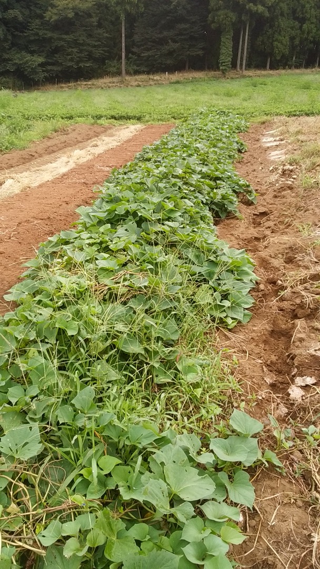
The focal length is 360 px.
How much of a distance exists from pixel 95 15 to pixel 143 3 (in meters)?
4.85

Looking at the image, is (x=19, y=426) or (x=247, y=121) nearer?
(x=19, y=426)

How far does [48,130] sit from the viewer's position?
11.0 metres

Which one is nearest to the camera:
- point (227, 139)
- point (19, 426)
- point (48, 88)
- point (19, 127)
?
point (19, 426)

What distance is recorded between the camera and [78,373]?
1962 millimetres

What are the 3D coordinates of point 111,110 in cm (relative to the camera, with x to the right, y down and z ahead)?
(-210, -750, 1540)

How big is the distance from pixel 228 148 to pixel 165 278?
5.16m

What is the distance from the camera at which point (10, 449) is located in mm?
1526

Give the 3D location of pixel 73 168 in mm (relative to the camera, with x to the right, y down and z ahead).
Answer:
(-1786, -2384, 7367)

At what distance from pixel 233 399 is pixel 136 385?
0.56m

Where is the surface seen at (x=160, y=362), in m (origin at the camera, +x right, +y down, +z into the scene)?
(0.00, 0.47, 2.14)

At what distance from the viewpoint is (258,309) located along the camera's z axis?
9.12 feet

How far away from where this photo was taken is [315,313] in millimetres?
2588

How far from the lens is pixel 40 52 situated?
108ft

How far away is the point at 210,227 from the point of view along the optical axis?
3.54 m

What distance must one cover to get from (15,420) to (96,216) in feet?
7.18

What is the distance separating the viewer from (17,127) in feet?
36.7

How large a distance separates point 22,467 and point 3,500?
0.13 metres

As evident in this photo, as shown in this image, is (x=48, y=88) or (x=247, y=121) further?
(x=48, y=88)

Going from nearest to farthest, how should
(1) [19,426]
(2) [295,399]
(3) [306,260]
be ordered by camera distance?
(1) [19,426] < (2) [295,399] < (3) [306,260]

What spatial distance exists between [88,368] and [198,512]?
90 centimetres

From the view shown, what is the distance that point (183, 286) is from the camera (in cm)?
261

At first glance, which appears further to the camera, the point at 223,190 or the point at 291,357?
the point at 223,190
